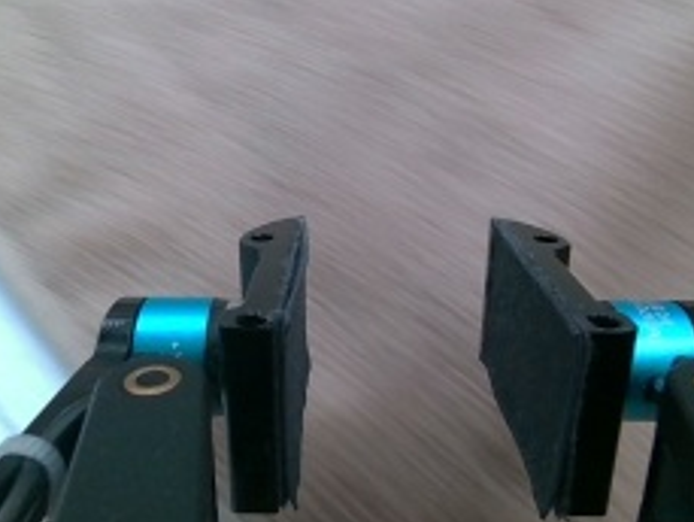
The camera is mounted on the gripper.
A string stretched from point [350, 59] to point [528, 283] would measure 0.110 m.
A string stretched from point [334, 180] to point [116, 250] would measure 0.051 m.
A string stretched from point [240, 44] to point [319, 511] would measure 0.124 m.
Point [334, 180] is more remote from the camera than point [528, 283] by 0.067 m.
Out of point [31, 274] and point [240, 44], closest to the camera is point [31, 274].
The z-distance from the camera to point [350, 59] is 0.177 m.
